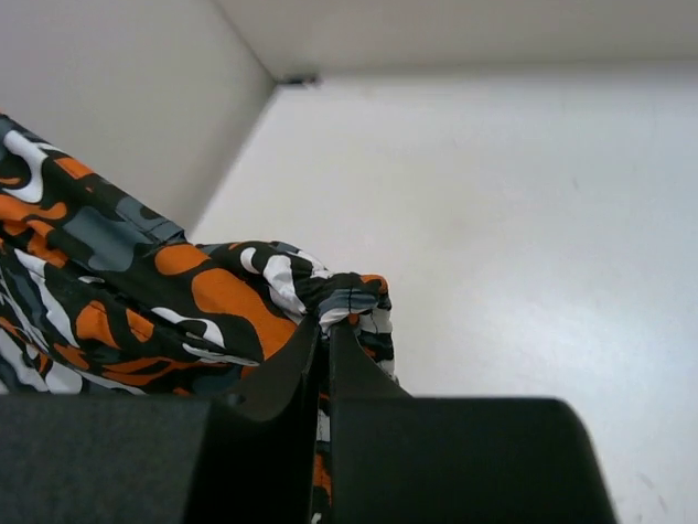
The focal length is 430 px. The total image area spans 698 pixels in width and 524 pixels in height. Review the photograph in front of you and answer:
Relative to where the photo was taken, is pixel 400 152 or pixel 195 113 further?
pixel 195 113

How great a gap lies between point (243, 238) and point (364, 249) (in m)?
0.27

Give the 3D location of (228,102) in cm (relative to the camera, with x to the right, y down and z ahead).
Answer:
(-28.5, -37.8, 102.2)

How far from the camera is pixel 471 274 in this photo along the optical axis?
1.920 feet

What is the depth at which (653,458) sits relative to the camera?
16.54 inches

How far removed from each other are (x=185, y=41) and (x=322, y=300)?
0.96 metres

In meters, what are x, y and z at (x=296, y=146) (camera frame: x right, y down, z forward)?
(-0.106, -0.230, 0.863)

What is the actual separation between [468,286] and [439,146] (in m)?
0.25

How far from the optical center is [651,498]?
0.41m

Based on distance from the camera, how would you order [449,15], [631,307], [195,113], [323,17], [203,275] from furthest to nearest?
[195,113] > [323,17] > [449,15] > [631,307] > [203,275]

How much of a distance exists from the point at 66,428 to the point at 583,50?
791 mm

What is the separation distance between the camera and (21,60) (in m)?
0.69

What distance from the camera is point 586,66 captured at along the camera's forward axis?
0.63 m

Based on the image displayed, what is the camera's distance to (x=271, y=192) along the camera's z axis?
2.757 feet

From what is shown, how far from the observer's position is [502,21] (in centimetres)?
66.7

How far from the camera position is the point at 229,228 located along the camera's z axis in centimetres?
85.3

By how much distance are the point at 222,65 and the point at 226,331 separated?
3.235 ft

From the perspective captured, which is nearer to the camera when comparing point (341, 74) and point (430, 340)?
point (430, 340)

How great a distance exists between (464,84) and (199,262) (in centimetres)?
68.0

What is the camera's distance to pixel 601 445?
1.452 ft

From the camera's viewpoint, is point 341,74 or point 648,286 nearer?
point 648,286

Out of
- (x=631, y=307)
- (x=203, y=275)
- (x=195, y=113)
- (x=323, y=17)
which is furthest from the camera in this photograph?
(x=195, y=113)

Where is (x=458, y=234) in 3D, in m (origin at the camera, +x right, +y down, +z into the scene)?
(0.156, -0.039, 0.619)
